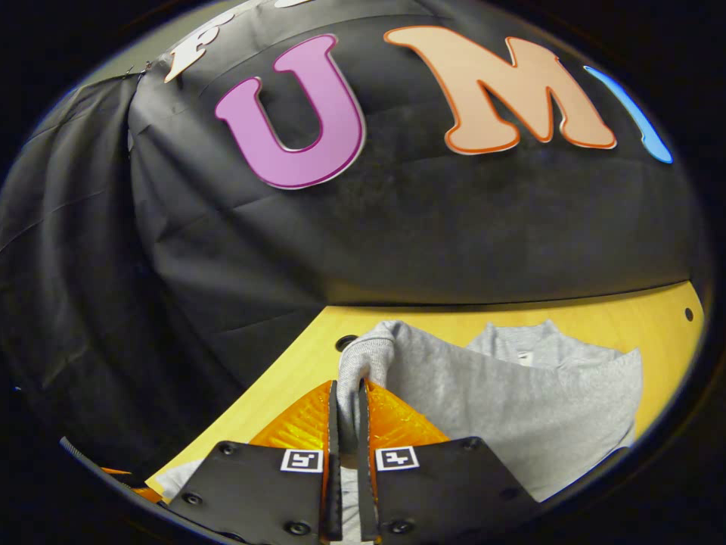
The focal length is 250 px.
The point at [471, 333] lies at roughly 38.7cm from the camera.
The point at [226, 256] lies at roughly 49.2cm from the camera.
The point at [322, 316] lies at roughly 56.8cm from the camera.
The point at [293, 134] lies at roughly 35.1cm from the camera.
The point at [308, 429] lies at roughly 7.7cm from the camera.
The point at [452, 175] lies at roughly 34.9cm from the camera.
